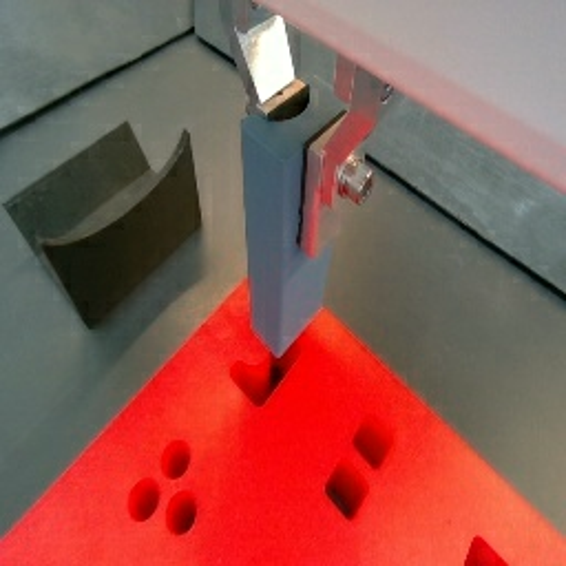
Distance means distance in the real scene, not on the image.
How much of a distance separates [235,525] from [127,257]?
0.572ft

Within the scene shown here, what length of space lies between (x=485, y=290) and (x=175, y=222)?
0.892 ft

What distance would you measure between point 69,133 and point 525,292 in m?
0.472

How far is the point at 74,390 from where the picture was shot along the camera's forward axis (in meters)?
0.247

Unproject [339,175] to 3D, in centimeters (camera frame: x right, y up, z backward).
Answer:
(2.2, 2.8, -11.9)

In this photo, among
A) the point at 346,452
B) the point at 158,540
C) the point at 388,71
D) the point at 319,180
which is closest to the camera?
the point at 388,71

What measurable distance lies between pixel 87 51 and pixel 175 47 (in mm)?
112

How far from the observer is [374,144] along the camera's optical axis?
36.8 centimetres

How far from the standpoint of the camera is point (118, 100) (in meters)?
0.411

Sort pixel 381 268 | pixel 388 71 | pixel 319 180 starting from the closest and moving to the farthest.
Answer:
pixel 388 71 → pixel 319 180 → pixel 381 268

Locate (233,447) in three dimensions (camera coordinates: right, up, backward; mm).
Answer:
(-23, -65, -184)

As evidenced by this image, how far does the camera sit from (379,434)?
19.7 cm

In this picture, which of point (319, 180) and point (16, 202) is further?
point (16, 202)

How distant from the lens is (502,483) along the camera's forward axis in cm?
18.0

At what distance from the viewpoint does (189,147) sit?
0.887 ft

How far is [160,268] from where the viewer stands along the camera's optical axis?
30.0 centimetres

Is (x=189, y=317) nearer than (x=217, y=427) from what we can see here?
No

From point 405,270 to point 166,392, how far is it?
21.6cm

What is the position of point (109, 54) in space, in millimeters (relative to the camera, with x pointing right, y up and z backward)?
(-209, 218, -430)

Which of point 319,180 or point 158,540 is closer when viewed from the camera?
point 319,180

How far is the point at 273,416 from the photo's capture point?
193mm

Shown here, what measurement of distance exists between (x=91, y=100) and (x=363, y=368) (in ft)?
1.297

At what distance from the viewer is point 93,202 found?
0.318m
